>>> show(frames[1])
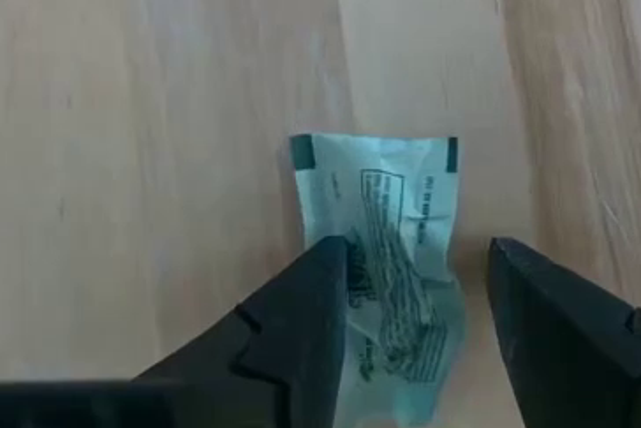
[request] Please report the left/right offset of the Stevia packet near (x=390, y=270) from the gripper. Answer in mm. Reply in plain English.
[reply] I'd say 8 mm to the left.
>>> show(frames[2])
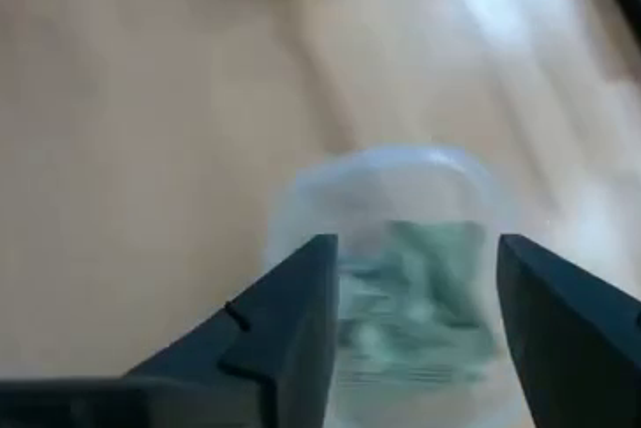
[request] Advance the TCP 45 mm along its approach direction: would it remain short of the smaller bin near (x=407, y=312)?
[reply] Yep.
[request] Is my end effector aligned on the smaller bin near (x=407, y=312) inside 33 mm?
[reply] Nope.
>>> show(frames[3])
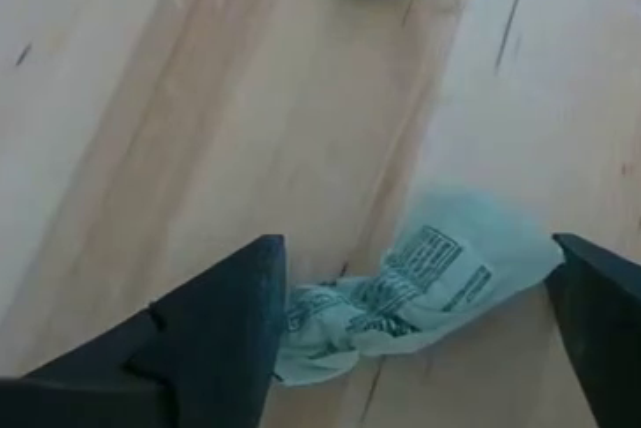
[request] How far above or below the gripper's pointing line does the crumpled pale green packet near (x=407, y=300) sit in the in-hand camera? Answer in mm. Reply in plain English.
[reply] Approximately 2 mm down.
